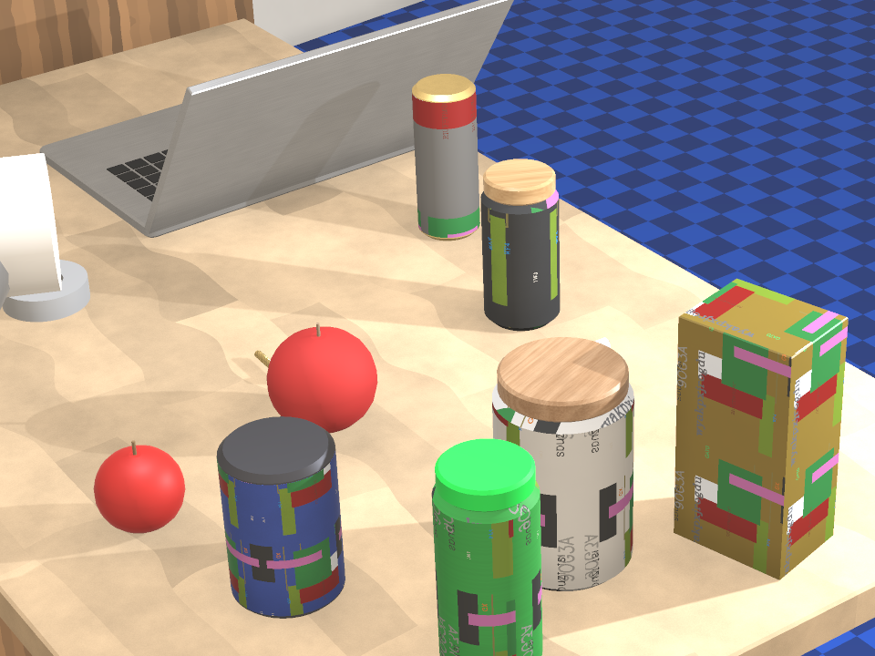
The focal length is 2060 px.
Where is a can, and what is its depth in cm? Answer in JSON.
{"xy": [282, 517], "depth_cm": 126.4}
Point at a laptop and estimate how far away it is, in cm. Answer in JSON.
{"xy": [275, 123], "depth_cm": 172.3}
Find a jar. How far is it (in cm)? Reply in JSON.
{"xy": [520, 244], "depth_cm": 156.7}
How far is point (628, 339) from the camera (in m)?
1.594
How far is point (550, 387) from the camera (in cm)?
126.3
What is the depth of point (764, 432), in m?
1.278
